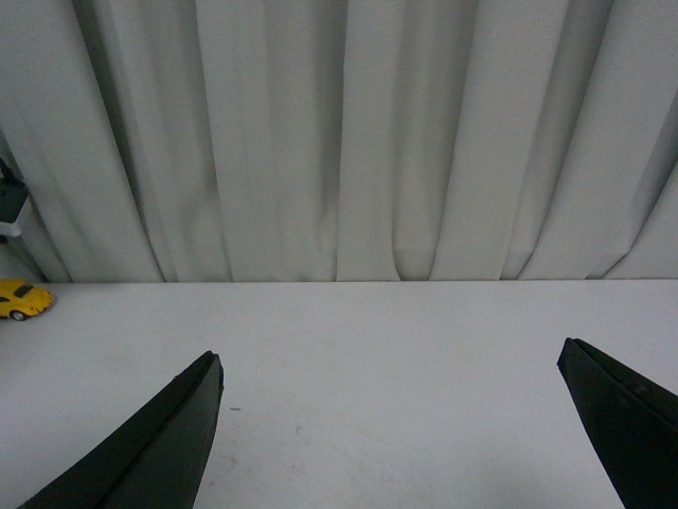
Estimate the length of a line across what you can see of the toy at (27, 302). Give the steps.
Actual size ~ 4.5 cm
Edges: (27, 282), (27, 318)
Apparent size = 318 - 282 = 36 px
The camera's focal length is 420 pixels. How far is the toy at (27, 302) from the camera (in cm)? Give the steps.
Depth = focal length * actual size / apparent size = 420 * 4.5 / 36 = 52.5 cm
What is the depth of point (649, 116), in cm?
42.5
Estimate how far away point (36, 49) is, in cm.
39.4
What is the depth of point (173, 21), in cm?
39.3
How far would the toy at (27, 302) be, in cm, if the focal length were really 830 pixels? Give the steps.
Depth = focal length * actual size / apparent size = 830 * 4.5 / 36 = 103.8 cm
